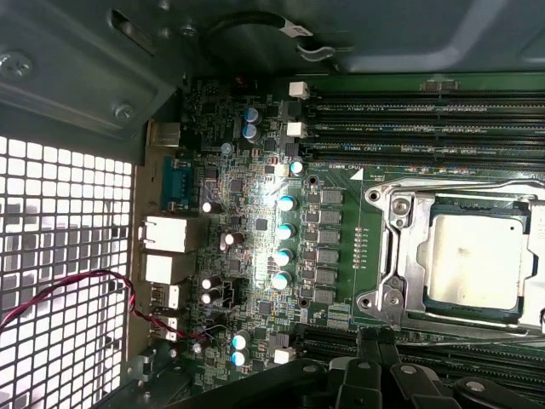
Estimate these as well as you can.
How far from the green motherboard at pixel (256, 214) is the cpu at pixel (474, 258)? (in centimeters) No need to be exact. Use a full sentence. The 3D distance between the cpu at pixel (474, 258) and the green motherboard at pixel (256, 214) comes to 11 centimeters.
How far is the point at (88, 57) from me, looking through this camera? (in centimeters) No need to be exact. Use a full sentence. Measured from the camera, the point at (88, 57) is 11 centimeters away.
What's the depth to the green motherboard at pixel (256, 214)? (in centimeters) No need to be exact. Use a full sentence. The depth of the green motherboard at pixel (256, 214) is 19 centimeters.
